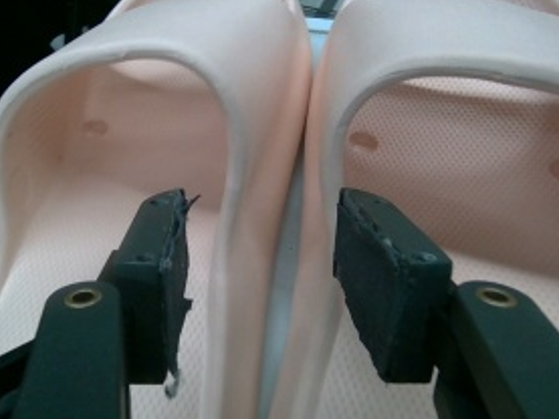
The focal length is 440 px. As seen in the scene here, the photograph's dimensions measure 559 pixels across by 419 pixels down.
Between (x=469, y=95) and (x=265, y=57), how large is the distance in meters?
0.077

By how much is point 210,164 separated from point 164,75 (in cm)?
4.2

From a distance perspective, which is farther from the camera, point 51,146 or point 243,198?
point 51,146

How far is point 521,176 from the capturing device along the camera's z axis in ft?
0.525

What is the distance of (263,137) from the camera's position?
5.65 inches

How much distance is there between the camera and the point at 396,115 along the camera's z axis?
16.8cm

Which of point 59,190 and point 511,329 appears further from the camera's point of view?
point 59,190

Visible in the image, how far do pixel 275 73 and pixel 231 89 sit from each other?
1.37 inches

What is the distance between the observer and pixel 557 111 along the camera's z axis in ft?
0.519

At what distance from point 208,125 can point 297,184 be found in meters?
0.043

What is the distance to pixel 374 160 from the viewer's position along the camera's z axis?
166 mm

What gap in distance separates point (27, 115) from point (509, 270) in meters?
0.168

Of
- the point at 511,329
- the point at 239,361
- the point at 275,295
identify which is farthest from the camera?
the point at 275,295

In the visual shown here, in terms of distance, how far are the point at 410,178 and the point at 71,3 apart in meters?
1.276

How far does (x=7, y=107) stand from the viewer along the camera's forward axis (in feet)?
0.399

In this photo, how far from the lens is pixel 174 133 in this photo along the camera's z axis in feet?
0.576

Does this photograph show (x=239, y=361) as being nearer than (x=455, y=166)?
Yes

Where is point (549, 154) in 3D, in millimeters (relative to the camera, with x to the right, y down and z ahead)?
(91, -19, 159)

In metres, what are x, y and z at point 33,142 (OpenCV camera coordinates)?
(-0.087, -0.024, 0.146)

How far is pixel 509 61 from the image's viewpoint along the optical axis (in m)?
0.110

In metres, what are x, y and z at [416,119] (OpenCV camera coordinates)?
(0.050, -0.033, 0.168)

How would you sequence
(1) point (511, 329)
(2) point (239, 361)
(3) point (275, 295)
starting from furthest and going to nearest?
(3) point (275, 295) > (2) point (239, 361) > (1) point (511, 329)

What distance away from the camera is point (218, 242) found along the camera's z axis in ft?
0.432
